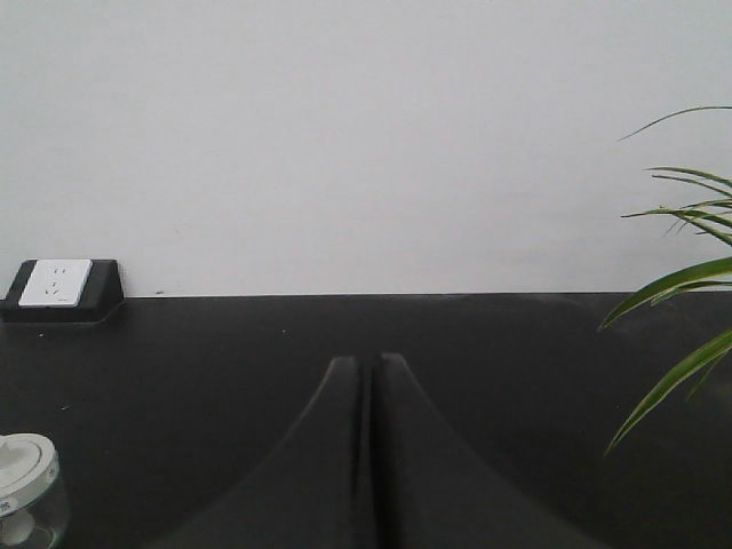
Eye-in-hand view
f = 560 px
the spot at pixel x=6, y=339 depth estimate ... 80.1 cm
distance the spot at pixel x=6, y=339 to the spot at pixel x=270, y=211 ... 41.3 cm
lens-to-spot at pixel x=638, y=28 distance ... 79.5 cm
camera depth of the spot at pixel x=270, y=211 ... 88.3 cm
